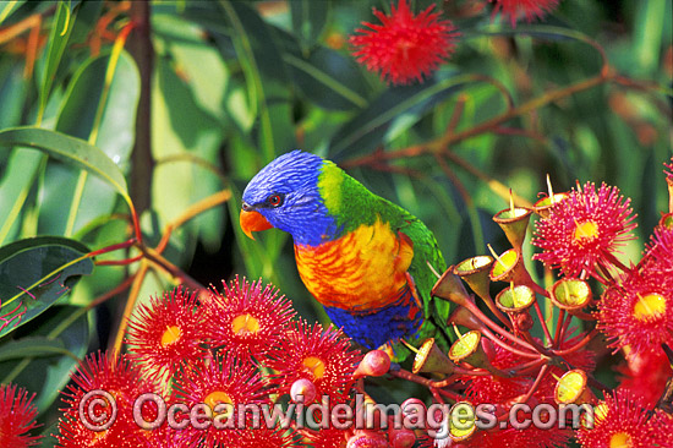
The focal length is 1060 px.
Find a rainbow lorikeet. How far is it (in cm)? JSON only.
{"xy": [353, 249], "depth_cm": 52.7}
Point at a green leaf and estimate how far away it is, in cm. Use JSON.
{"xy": [92, 123], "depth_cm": 65.1}
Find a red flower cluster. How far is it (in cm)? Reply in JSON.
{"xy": [585, 230], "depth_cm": 44.6}
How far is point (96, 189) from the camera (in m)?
0.65
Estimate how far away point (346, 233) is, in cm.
52.5
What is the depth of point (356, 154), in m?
0.67
